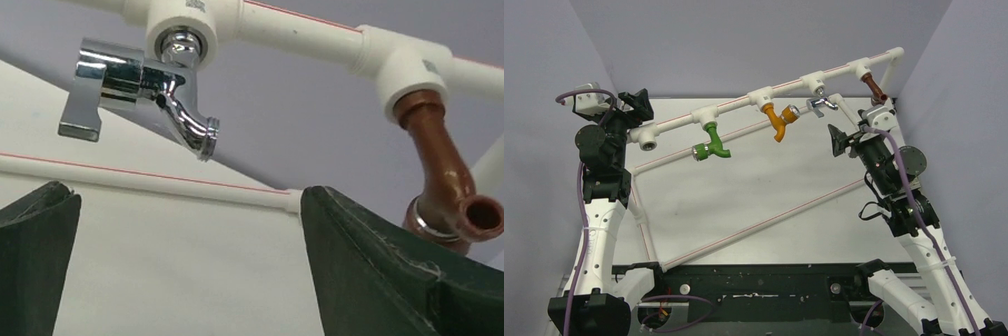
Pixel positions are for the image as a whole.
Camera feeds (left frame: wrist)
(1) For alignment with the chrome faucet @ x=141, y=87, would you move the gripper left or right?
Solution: left
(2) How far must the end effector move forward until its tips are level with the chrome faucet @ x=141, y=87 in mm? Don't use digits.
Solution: sixty-six millimetres
